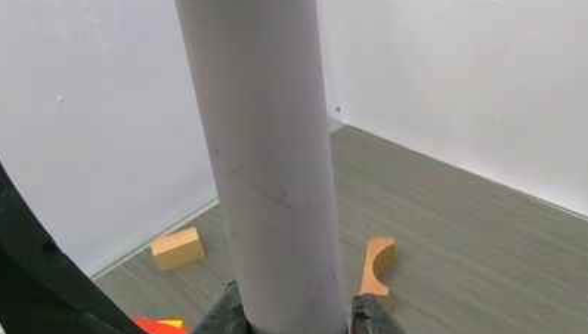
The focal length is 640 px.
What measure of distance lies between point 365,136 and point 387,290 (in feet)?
0.99

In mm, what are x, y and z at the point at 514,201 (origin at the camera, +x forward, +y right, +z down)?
(643, 226, 36)

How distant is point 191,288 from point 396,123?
1.065ft

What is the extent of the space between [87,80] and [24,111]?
73 millimetres

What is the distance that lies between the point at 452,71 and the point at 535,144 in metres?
0.12

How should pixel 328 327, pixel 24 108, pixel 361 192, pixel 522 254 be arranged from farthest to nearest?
pixel 361 192 → pixel 24 108 → pixel 522 254 → pixel 328 327

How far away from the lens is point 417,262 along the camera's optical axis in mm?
597

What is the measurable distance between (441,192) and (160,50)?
1.146 feet

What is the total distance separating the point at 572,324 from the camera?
49.6 cm

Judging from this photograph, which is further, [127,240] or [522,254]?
[127,240]

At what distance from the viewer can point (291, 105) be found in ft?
0.31

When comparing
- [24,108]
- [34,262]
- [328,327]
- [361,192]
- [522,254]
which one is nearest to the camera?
[328,327]

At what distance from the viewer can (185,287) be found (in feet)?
2.09

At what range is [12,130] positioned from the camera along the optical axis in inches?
25.95

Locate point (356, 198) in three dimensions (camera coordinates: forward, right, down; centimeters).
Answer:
(70.3, 7.0, 3.6)

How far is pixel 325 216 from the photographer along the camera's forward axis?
10.8 centimetres

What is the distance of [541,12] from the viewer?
0.56 m

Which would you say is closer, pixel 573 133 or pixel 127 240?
pixel 573 133

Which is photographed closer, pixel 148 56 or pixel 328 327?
pixel 328 327

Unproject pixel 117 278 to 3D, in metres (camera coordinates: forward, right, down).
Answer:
(0.672, -0.186, 0.119)

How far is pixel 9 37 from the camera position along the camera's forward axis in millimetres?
632

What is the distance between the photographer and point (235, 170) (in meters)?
0.10

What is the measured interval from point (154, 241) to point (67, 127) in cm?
15.6
